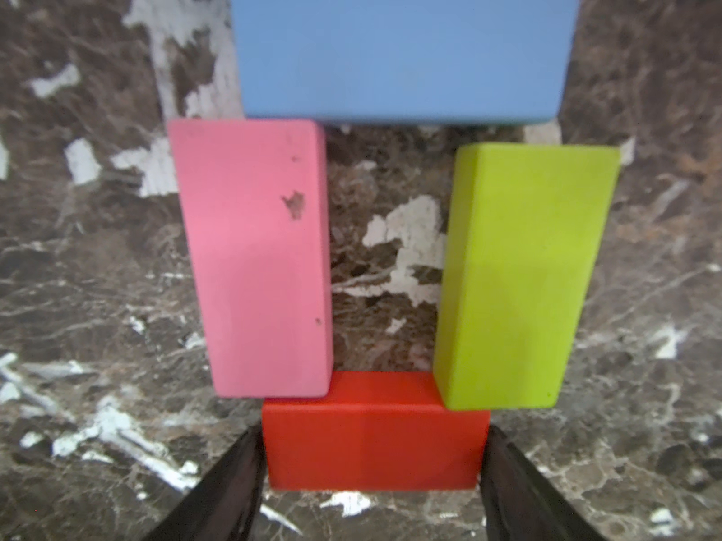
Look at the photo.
From the camera's view, can you rule out the pink block at pixel (254, 257) being to the left of the green block at pixel (522, 271)?
no
Is it false that the green block at pixel (522, 271) sits left of the photo's centre?
yes
Suppose a toss meant for the red block at pixel (373, 421) hit the pink block at pixel (254, 257) instead. Did it go wide to the left or right of the target, as seen by the camera?
left
